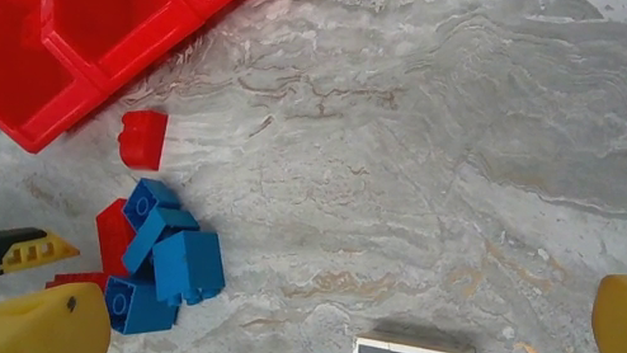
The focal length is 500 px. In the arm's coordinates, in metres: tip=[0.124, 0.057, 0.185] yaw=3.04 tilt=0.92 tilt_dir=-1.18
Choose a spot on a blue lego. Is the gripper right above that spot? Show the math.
Blue lego: at (187, 260)
Spot straight below the gripper: (549, 290)
Offset right in the picture: about -0.214 m
Offset up in the picture: about 0.022 m
Picture right, in the arm's axes = (cos(yaw), sin(yaw)) = (cos(3.04), sin(3.04)) = (-0.995, 0.101)
Picture up, in the arm's axes = (-sin(yaw), cos(yaw)) = (-0.101, -0.995)
Move = offset right * picture right + offset up * picture up = -0.214 * (-0.995, 0.101) + 0.022 * (-0.101, -0.995) = (0.211, -0.044) m
Goal = tip + move = (0.124, 0.057) + (0.211, -0.044) = (0.335, 0.013) m
Distance to move = sqrt(0.211^2 + (-0.044)^2) = 0.216 m
Lined up (within 0.02 m)? 0.216 >= 0.02, so no
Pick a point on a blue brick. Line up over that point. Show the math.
Blue brick: at (150, 194)
Spot straight below the gripper: (549, 290)
Offset right in the picture: about -0.270 m
Offset up in the picture: about 0.072 m
Picture right, in the arm's axes = (cos(yaw), sin(yaw)) = (cos(3.04), sin(3.04)) = (-0.995, 0.101)
Picture up, in the arm's axes = (-sin(yaw), cos(yaw)) = (-0.101, -0.995)
Move = offset right * picture right + offset up * picture up = -0.270 * (-0.995, 0.101) + 0.072 * (-0.101, -0.995) = (0.261, -0.099) m
Goal = tip + move = (0.124, 0.057) + (0.261, -0.099) = (0.385, -0.042) m
Distance to move = sqrt(0.261^2 + (-0.099)^2) = 0.279 m
Lined up already (within 0.02 m)? 0.279 >= 0.02, so no
